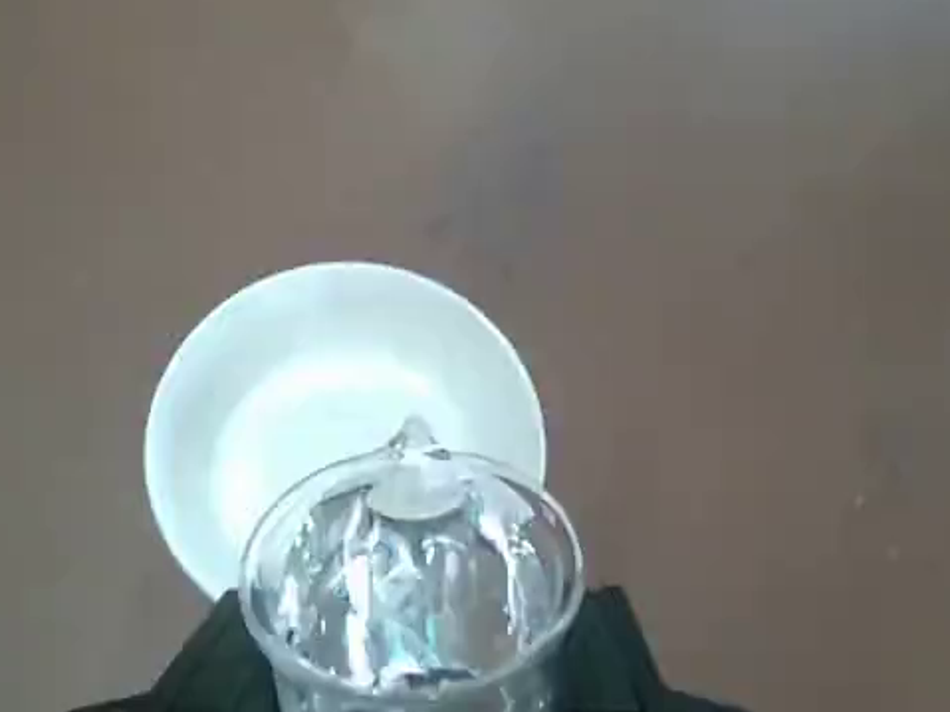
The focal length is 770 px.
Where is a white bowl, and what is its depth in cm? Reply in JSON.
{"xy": [306, 369], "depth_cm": 26.2}
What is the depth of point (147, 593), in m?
0.25
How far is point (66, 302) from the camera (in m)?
0.28
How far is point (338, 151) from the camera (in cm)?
32.0
